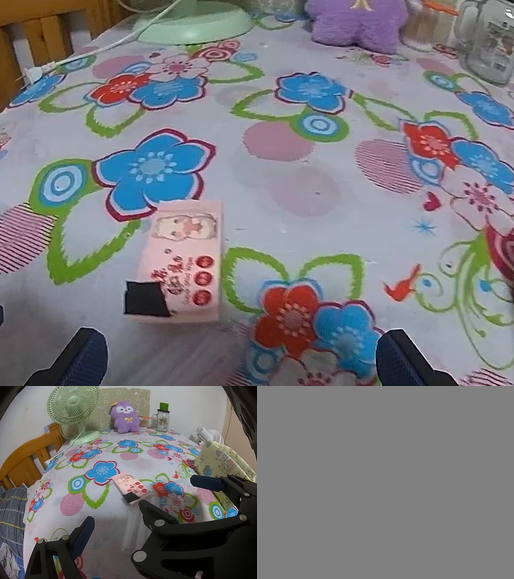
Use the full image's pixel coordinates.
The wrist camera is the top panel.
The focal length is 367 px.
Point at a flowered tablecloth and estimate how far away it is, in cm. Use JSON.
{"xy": [303, 171], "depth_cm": 24.6}
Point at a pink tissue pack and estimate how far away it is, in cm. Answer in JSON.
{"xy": [185, 266], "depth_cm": 17.3}
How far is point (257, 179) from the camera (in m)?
0.24
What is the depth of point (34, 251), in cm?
19.9
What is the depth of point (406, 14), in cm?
39.7
